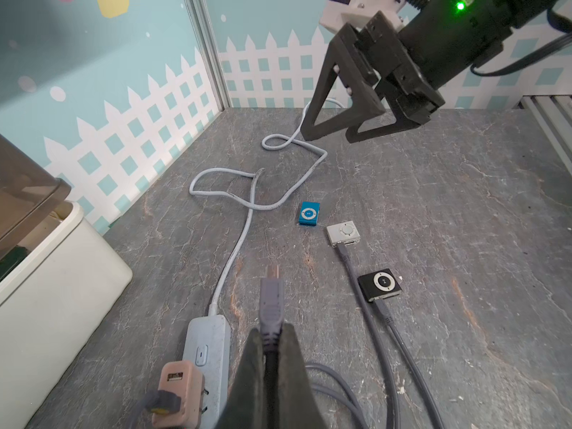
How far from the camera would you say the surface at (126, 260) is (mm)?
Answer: Close to 372 mm.
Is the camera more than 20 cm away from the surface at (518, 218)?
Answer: Yes
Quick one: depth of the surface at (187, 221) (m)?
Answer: Roughly 0.414 m.
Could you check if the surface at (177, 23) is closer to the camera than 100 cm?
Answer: Yes
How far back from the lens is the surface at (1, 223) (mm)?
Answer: Maybe 195 mm.
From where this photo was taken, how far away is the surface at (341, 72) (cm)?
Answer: I'd say 19.4 cm.
